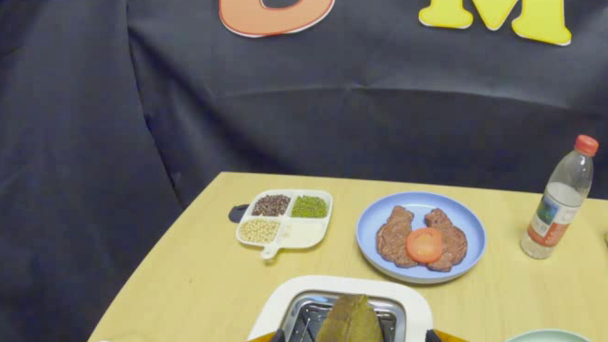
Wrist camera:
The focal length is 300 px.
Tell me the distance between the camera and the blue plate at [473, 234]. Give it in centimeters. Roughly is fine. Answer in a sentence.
The blue plate at [473, 234] lies at roughly 41 cm from the camera.
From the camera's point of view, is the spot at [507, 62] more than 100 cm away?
No.
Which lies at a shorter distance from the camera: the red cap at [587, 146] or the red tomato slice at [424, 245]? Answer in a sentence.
In the depth comparison of the red cap at [587, 146] and the red tomato slice at [424, 245], the closer one is the red cap.
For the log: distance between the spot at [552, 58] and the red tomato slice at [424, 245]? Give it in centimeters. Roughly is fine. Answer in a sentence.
The actual distance between the spot at [552, 58] and the red tomato slice at [424, 245] is close to 58 cm.
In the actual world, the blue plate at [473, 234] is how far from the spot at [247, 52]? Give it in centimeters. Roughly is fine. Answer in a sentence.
The direct distance between the blue plate at [473, 234] and the spot at [247, 52] works out to 64 cm.
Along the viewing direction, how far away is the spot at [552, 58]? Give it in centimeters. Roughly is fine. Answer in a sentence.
The depth of the spot at [552, 58] is 45 cm.
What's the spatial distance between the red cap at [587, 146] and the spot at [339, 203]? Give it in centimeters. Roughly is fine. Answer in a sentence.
Taking depth into account, the red cap at [587, 146] and the spot at [339, 203] are 43 cm apart.
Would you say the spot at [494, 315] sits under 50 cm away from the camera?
Yes.
